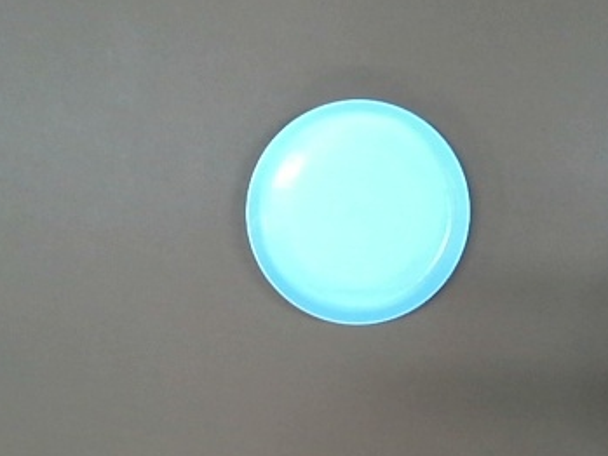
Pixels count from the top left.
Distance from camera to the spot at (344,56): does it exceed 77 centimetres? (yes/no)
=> No.
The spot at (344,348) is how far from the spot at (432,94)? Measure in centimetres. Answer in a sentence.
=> The distance from the spot at (432,94) to the spot at (344,348) is 23.0 centimetres.
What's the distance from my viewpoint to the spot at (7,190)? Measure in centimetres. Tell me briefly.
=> The spot at (7,190) is at a depth of 60.5 centimetres.
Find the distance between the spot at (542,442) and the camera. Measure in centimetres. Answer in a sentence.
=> Looking through the camera, the spot at (542,442) is about 57.9 centimetres away.
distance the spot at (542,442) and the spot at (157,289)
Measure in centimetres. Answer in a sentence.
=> As the crow flies, the spot at (542,442) to the spot at (157,289) is 37.0 centimetres.
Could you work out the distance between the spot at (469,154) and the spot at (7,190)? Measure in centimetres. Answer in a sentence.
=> A string stretched from the spot at (469,154) to the spot at (7,190) would measure 40.0 centimetres.
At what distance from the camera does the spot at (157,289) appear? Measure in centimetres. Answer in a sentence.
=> The image puts the spot at (157,289) at a depth of 59.9 centimetres.
